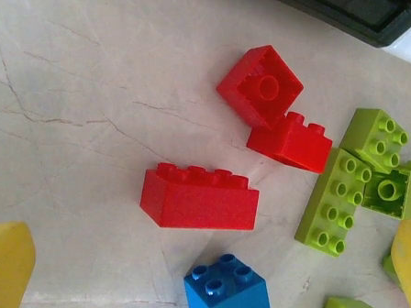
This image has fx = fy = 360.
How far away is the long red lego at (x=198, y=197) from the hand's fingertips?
6.6 cm
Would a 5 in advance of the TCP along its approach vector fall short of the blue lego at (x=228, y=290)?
no
